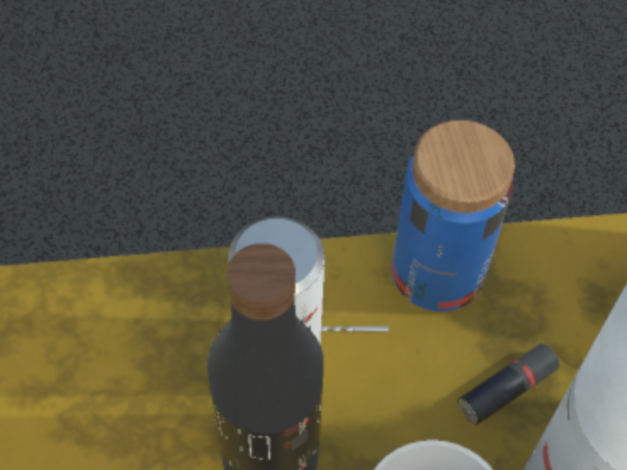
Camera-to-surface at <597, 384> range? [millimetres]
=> Roughly 484 mm.
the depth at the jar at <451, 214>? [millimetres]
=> Close to 622 mm.
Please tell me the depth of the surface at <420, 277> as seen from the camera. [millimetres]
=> About 688 mm from the camera.
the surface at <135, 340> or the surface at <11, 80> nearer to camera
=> The surface at <135, 340> is closest.
